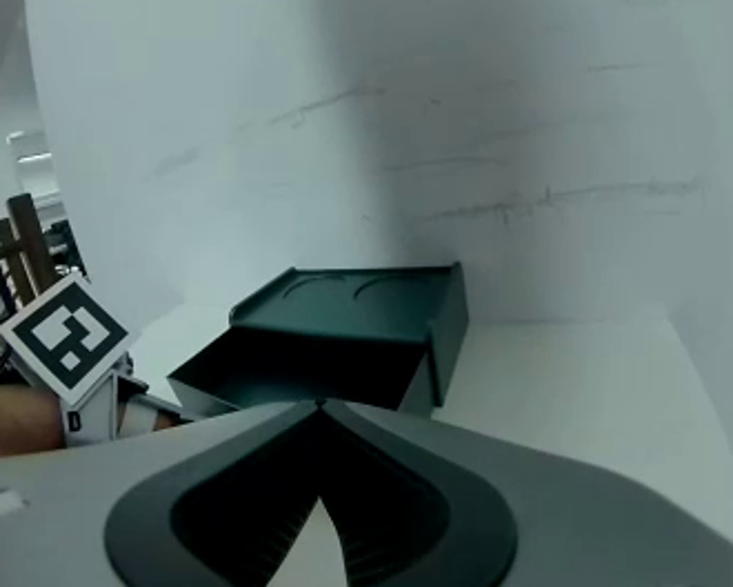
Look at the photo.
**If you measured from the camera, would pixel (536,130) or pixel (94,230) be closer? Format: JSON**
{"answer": "pixel (536,130)"}

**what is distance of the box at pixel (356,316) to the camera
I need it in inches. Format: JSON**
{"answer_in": 13.2}

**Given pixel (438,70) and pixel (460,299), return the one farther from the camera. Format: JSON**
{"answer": "pixel (460,299)"}

